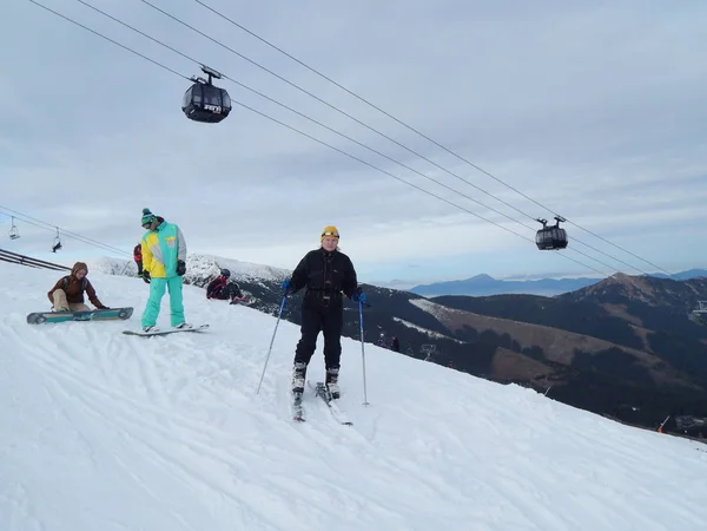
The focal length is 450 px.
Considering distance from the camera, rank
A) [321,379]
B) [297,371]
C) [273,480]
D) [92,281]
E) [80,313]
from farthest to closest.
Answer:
1. [92,281]
2. [80,313]
3. [321,379]
4. [297,371]
5. [273,480]

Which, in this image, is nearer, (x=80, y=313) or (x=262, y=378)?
(x=262, y=378)

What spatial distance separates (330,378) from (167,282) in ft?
14.9

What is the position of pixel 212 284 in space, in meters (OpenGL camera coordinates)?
(-5.59, -0.77, -17.70)

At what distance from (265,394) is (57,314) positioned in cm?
581

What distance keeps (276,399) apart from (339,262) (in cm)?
233

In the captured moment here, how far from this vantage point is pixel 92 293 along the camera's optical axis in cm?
1043

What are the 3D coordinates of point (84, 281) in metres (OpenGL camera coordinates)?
(-6.49, -0.38, -10.76)

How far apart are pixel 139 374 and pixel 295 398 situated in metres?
2.67

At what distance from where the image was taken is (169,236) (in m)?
9.30

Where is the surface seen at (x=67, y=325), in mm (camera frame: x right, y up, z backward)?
(-6093, -1269, -9516)

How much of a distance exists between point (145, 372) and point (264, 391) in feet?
6.65

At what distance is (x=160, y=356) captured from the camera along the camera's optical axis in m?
8.12

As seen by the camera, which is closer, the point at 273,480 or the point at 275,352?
the point at 273,480

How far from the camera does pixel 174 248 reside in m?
9.38

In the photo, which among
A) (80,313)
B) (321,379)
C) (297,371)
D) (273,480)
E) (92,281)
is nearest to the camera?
(273,480)

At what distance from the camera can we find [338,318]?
7008 millimetres

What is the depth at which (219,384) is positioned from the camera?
283 inches

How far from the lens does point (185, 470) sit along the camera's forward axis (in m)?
4.62

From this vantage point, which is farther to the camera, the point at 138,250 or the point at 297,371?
the point at 138,250

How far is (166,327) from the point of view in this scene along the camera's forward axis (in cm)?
1043

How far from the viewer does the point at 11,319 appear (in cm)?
979

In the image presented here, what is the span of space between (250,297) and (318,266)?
12.1 m
